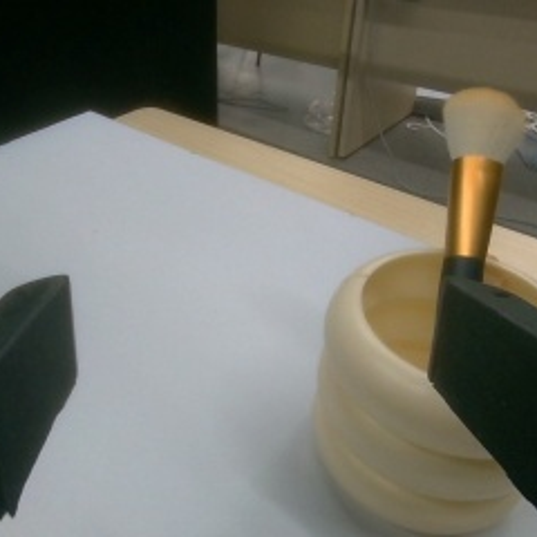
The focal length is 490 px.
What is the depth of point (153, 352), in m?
0.32
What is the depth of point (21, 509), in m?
0.25
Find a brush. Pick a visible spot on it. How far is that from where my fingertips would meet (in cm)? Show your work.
Where the fingertips would meet: at (245, 296), depth ≈ 11.2 cm
Brush: at (482, 115), depth ≈ 21.2 cm
Forward = object depth - fingertip depth = 21.2 - 11.2 = 10.0 cm
Right of the fingertips ≈ 11.2 cm
Down from the fingertips ≈ -7.4 cm
Total distance = √(forward² + right² + down²) = √(10.0² + 11.2² + (-7.4)²) = 16.7 cm
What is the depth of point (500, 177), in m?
0.21
